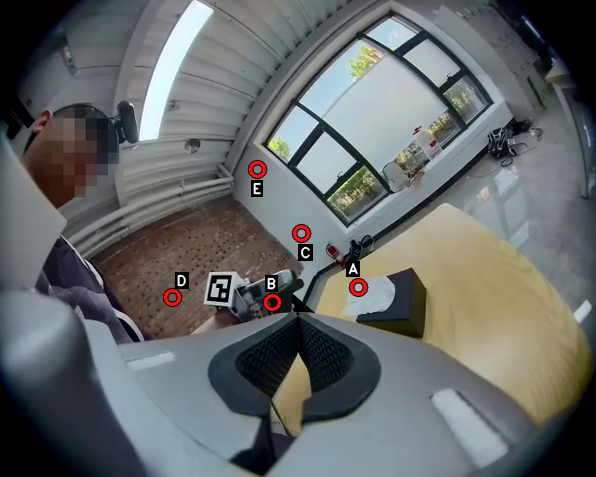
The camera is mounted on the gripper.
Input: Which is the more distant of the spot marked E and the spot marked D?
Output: spot marked E
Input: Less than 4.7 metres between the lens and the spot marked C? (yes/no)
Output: Yes
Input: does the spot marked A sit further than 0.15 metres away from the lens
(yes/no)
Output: Yes
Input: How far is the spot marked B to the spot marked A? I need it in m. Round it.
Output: 0.2
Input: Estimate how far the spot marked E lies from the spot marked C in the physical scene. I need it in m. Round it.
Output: 1.4
